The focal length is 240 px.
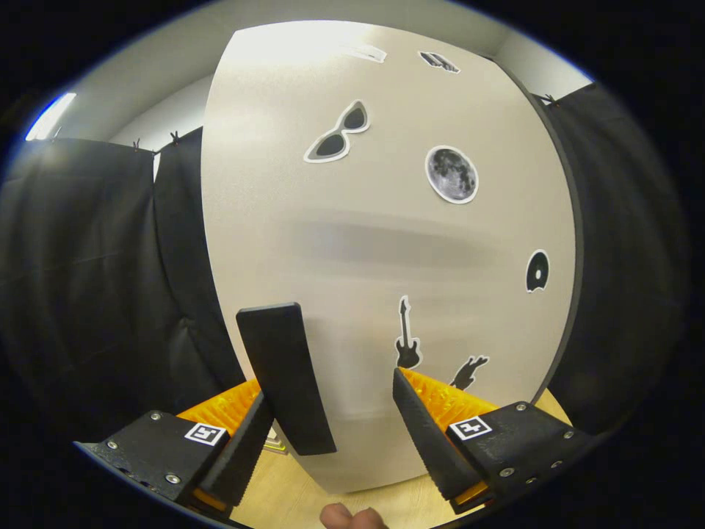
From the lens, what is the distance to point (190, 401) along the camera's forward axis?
2.121 feet

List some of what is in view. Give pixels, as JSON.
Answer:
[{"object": "shoe cabinet door", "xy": [385, 243]}]

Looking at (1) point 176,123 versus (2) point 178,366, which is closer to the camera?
(2) point 178,366

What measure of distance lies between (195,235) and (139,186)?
0.458 metres

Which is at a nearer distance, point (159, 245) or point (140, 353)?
point (140, 353)

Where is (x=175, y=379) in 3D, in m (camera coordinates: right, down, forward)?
(-0.680, 0.512, 0.643)

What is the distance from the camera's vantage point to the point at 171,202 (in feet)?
2.529

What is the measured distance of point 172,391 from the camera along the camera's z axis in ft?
2.010

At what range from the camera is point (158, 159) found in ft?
2.595

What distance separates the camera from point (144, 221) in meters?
0.714

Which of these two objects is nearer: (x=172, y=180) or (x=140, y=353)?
(x=140, y=353)

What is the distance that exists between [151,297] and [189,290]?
16.9 centimetres

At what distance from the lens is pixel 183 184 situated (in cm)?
77.7

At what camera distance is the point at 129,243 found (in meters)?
0.643

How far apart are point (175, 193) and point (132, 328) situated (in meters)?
0.656

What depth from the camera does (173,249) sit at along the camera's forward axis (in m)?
0.765

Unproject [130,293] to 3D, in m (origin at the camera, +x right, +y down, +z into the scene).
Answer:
(-0.831, 0.115, 0.610)

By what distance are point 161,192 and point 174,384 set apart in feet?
3.092
